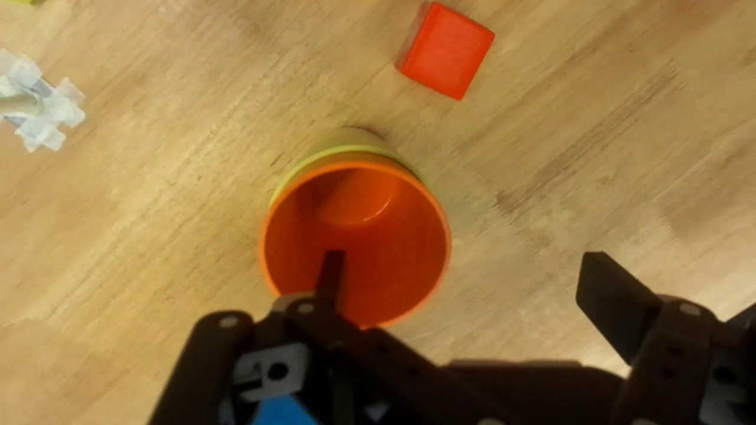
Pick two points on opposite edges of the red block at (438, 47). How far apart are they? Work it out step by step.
True span ≈ 3.8 cm
Edges: (412, 34), (478, 68)
Span in pixels = √((478 − 412)² + (68 − 34)²) = 74 px
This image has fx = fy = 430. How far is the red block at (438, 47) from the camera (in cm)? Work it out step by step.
Depth = focal length × true span / span in pixels = 430 × 3.8 / 74 = 22.1 cm
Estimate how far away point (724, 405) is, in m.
0.12
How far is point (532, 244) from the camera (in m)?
0.30
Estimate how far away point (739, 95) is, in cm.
27.1
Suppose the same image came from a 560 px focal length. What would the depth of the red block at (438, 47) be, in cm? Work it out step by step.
Depth = focal length × true span / span in pixels = 560 × 3.8 / 74 = 28.8 cm
